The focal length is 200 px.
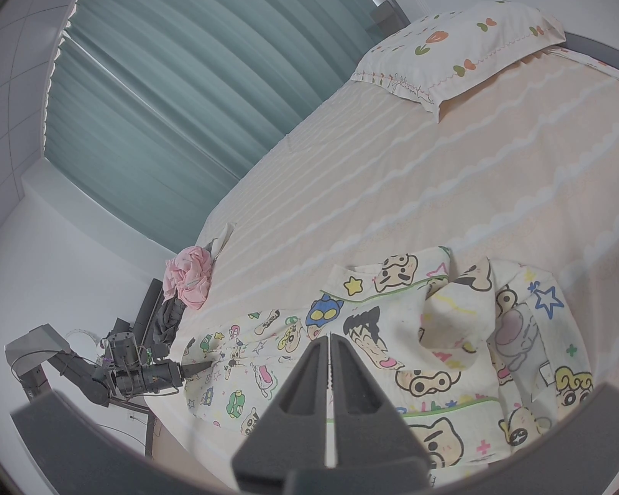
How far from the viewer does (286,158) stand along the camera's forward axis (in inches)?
30.46

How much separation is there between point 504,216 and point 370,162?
24.7 centimetres

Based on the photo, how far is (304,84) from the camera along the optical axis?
3.637 ft

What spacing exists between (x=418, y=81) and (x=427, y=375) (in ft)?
1.405

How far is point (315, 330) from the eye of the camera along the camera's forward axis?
21.2cm

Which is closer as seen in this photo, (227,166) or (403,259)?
(403,259)

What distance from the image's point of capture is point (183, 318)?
71.9cm

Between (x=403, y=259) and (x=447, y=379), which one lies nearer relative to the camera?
(x=447, y=379)

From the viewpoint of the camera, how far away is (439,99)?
8.84 inches

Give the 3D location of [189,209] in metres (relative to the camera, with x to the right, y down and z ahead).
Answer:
(-1.307, -0.392, 1.960)

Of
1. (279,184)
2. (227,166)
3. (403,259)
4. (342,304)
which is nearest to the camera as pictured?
(403,259)

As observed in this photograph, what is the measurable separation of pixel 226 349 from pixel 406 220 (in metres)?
0.380

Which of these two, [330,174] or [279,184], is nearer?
[330,174]

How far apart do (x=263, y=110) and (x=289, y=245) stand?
134.4 cm

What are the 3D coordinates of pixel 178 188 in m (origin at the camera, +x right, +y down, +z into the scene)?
(-1.322, -0.571, 1.744)

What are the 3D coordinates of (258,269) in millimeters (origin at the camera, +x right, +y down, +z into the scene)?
(-112, 49, 433)

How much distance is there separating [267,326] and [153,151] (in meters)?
2.031

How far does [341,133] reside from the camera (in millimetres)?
499

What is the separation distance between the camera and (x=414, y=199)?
8.88 inches

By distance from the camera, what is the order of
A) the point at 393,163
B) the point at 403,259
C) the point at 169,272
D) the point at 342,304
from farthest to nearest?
1. the point at 169,272
2. the point at 393,163
3. the point at 342,304
4. the point at 403,259

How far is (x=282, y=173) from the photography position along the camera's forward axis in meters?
0.691

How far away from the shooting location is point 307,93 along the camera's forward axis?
1157 mm

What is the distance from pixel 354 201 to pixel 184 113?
1687 mm
